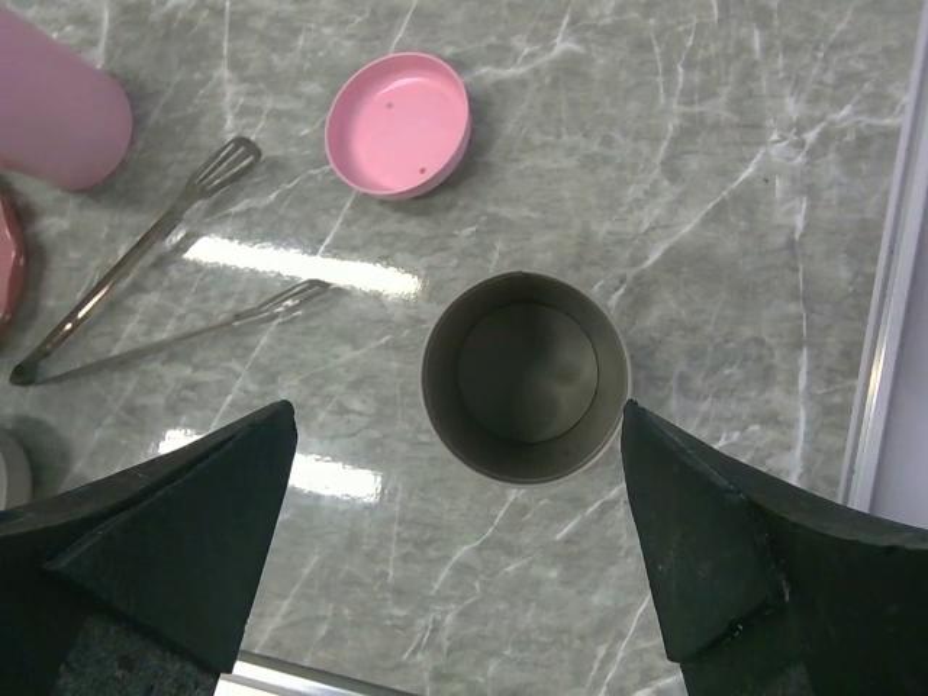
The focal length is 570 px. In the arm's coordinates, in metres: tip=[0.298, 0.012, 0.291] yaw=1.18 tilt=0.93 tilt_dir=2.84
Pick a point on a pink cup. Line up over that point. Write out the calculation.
Pink cup: at (65, 115)
Spot straight below the gripper: (512, 386)
Gap right in the image ≈ -0.321 m
Gap up in the image ≈ 0.196 m
Image right, in the arm's axes = (cos(yaw), sin(yaw)) = (cos(1.18), sin(1.18)) = (0.381, 0.925)
Image up, in the arm's axes = (-sin(yaw), cos(yaw)) = (-0.925, 0.381)
Move = gap right × image right + gap up × image up = -0.321 × (0.381, 0.925) + 0.196 × (-0.925, 0.381) = (-0.304, -0.222) m
Target = tip + move = (0.298, 0.012) + (-0.304, -0.222) = (-0.006, -0.210) m
Distance to move = √((-0.304)² + (-0.222)²) = 0.376 m
Lined up before the move (within 0.02 m)? 0.376 ≥ 0.02, so no
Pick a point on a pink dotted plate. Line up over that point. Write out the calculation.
Pink dotted plate: at (398, 126)
Spot straight below the gripper: (512, 386)
Gap right in the image ≈ -0.089 m
Gap up in the image ≈ 0.199 m
Image right, in the arm's axes = (cos(yaw), sin(yaw)) = (cos(1.18), sin(1.18)) = (0.381, 0.925)
Image up, in the arm's axes = (-sin(yaw), cos(yaw)) = (-0.925, 0.381)
Move = gap right × image right + gap up × image up = -0.089 × (0.381, 0.925) + 0.199 × (-0.925, 0.381) = (-0.218, -0.007) m
Target = tip + move = (0.298, 0.012) + (-0.218, -0.007) = (0.080, 0.005) m
Distance to move = √((-0.218)² + (-0.007)²) = 0.218 m
Lined up before the move (within 0.02 m)? 0.218 ≥ 0.02, so no
